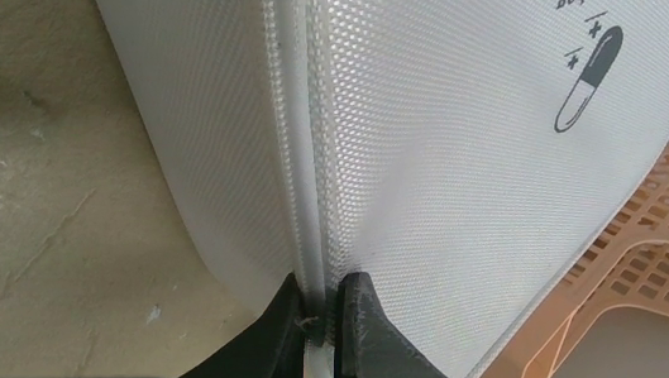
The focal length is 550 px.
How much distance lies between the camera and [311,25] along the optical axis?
8.9 centimetres

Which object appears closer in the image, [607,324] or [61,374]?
[61,374]

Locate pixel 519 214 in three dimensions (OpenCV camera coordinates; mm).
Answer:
(64, 9, 186)

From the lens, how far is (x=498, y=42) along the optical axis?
0.435ft

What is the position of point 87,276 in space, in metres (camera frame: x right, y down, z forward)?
(-0.083, 0.030, 0.187)

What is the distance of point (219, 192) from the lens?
0.458ft

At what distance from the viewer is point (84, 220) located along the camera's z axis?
177 millimetres

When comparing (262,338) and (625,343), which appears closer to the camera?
(262,338)

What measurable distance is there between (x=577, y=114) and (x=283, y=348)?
0.458 ft

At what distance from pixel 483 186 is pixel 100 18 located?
0.118 metres

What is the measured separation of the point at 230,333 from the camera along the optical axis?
0.255 m

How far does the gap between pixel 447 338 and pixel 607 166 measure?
108 mm

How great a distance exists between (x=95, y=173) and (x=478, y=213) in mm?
119

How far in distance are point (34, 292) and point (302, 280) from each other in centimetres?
10.3

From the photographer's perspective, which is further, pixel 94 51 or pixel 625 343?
pixel 625 343

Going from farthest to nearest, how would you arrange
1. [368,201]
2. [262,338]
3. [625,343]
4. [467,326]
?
1. [625,343]
2. [467,326]
3. [368,201]
4. [262,338]

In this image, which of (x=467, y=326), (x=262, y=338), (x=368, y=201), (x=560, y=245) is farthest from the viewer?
(x=560, y=245)

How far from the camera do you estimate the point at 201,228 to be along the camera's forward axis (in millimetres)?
166

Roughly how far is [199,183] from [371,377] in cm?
8.7

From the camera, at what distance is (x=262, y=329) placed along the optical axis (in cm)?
10.2

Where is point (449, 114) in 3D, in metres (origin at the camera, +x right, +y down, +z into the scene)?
(0.028, -0.018, 0.132)

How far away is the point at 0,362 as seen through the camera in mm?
179

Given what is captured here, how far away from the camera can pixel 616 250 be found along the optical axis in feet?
1.360
